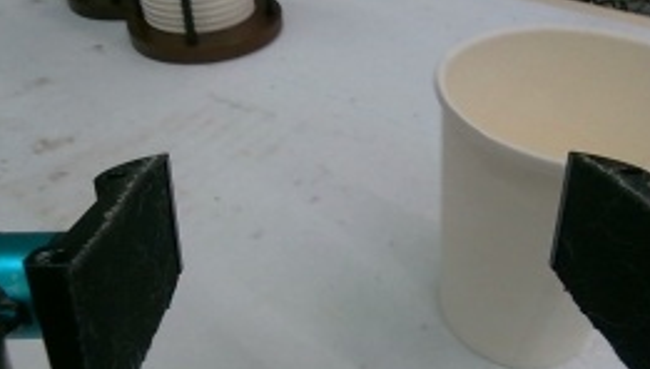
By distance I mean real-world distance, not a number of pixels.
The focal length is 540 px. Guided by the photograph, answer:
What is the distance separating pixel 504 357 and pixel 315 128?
0.159 m

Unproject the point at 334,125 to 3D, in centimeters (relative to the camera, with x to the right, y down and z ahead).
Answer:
(0.5, -3.1, 29.3)

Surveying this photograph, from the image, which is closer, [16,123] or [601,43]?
[601,43]

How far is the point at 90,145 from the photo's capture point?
0.933ft

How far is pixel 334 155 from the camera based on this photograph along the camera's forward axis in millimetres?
272

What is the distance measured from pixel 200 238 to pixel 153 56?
6.93 inches

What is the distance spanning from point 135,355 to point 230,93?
0.252 meters

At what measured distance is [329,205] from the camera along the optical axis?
0.243 m

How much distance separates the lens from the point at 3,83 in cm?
33.9

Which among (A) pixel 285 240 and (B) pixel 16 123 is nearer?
(A) pixel 285 240

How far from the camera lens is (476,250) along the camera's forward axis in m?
0.157

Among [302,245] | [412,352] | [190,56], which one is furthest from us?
[190,56]

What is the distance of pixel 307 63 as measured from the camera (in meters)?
0.349

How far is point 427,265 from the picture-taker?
0.702 feet

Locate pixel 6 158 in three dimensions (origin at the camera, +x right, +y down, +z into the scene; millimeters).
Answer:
(-164, -13, 277)

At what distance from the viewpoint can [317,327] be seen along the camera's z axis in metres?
0.193

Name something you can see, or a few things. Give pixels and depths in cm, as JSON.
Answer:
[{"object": "paper cup", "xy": [514, 223], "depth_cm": 13.7}]

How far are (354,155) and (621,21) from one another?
24.8 centimetres
